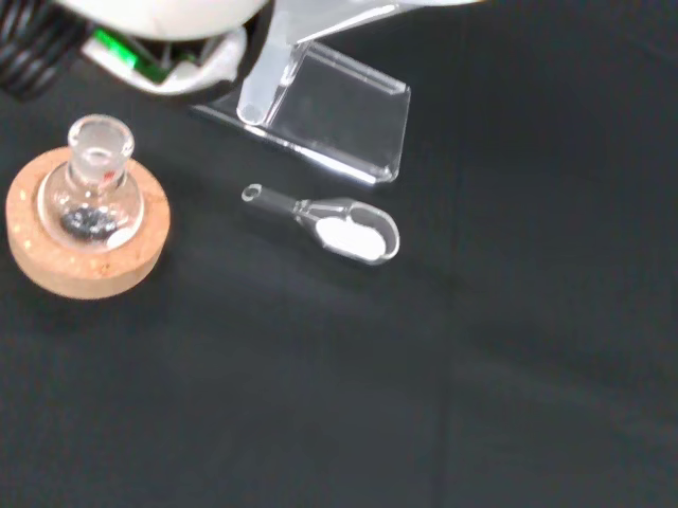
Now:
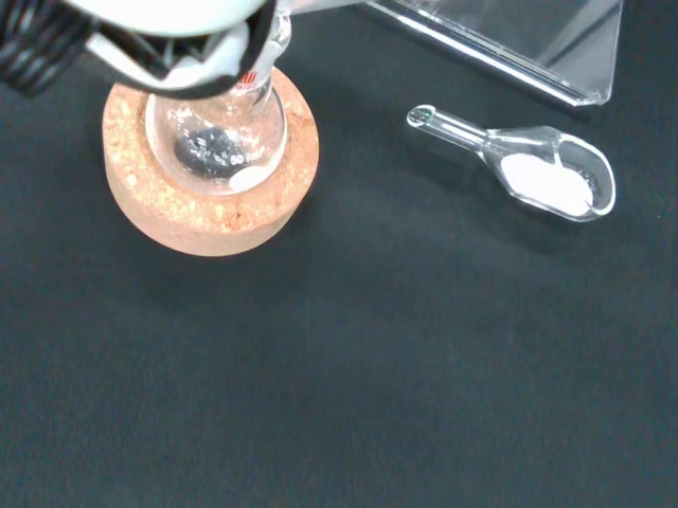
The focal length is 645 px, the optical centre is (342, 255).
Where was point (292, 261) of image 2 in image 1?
[154, 301]
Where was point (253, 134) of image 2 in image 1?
[120, 209]
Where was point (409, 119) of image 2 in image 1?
[243, 195]
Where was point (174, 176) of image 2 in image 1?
[59, 240]
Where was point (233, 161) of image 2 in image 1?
[103, 228]
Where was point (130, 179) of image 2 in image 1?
[27, 243]
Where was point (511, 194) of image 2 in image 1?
[323, 247]
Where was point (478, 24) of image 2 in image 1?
[297, 127]
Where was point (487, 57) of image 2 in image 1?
[304, 150]
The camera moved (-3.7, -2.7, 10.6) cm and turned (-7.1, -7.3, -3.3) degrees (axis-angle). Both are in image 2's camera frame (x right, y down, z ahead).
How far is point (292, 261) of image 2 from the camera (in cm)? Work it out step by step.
Match in image 1: (154, 301)
Lens distortion: small
Corrected for the turn = (154, 301) rotated by (7.1, 7.3, 3.3) degrees = (241, 212)
Shift in x = 241 - 292 = -51 px
Pixels from centre = 241 - 342 = -101 px
Depth = (focal length * move right - pixels from centre * move ahead) / shift = (645 * (-3.7) - (-101) * 10.6) / (-51) = (-2386.5 - (-1070.6)) / (-51) = -1315.9 / (-51) = 25.8 cm
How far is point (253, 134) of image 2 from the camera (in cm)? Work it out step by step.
Match in image 1: (120, 209)
Lens distortion: small
Corrected for the turn = (120, 209) rotated by (7.1, 7.3, 3.3) degrees = (211, 120)
Shift in x = 211 - 253 = -42 px
Pixels from centre = 211 - 342 = -131 px
Depth = (focal length * move right - pixels from centre * move ahead) / shift = (645 * (-3.7) - (-131) * 10.6) / (-42) = (-2386.5 - (-1388.6)) / (-42) = -997.9 / (-42) = 23.8 cm
